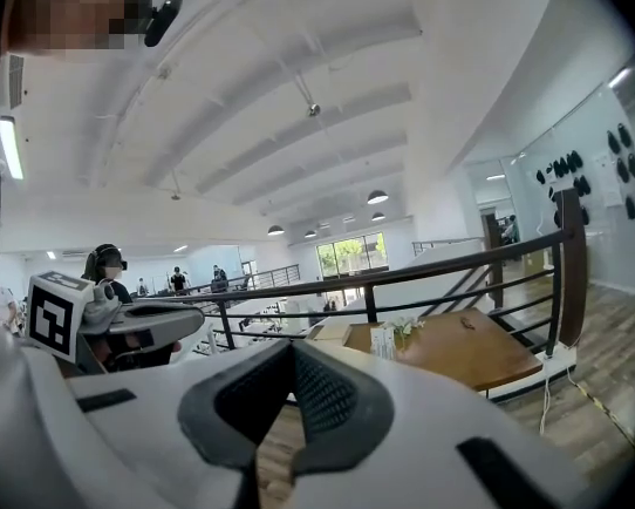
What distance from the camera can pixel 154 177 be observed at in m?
2.790

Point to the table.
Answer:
[461,348]

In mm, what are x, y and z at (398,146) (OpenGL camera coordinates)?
(2197, 2799, -4076)

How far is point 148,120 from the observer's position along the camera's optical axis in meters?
1.535

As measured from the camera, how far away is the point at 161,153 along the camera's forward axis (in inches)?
91.63

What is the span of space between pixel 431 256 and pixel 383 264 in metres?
4.362

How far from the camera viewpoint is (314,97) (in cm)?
245.2

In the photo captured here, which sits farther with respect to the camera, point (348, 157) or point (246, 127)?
point (348, 157)

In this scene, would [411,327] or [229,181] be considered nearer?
[411,327]

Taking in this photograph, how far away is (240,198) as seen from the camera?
534.3cm

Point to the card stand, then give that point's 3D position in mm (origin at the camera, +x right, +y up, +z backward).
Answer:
(384, 341), at (275, -348, -663)

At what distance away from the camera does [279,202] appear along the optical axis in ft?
19.937

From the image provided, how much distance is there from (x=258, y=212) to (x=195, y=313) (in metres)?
6.492

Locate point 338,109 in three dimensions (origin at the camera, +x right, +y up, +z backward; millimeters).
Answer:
(472, 2799, -2885)

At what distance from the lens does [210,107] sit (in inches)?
76.20

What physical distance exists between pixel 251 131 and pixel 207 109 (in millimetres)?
1009

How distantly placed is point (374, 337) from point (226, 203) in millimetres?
5775

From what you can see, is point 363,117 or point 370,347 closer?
point 370,347

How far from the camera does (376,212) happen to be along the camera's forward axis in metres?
6.398
